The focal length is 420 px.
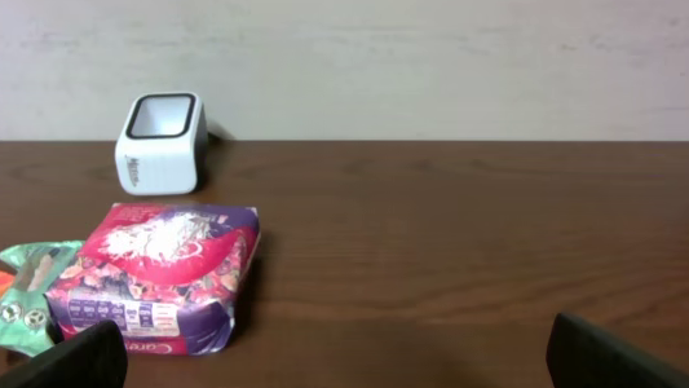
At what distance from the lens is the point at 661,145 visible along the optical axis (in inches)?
23.10

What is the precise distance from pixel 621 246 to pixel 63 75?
0.702 metres

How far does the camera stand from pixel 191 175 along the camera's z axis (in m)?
0.463

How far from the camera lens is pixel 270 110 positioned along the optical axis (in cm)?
59.3

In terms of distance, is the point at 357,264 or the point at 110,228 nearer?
the point at 110,228

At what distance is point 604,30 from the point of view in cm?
54.2

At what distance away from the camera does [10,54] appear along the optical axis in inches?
21.89

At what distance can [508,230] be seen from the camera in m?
0.414

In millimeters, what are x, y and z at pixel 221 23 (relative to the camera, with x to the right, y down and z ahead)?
(-158, -218, 537)

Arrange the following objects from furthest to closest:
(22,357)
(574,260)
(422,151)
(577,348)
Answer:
(422,151), (574,260), (22,357), (577,348)

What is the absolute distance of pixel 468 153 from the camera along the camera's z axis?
1.859 ft

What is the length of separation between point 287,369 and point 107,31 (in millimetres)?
504

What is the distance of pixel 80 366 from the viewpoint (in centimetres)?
7.5

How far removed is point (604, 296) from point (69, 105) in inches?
27.08

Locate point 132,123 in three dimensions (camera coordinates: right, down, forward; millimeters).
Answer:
(-245, -81, 475)

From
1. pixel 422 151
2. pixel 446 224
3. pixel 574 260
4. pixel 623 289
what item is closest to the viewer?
pixel 623 289

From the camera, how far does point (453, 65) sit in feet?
1.845

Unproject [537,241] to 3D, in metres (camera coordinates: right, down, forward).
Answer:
(0.181, 0.045, 0.399)

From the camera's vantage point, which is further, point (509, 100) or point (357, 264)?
point (509, 100)

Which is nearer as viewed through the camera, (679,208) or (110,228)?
(110,228)

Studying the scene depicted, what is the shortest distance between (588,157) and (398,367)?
0.429 m

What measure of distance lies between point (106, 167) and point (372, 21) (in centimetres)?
39.4

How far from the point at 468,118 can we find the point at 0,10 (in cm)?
63.8
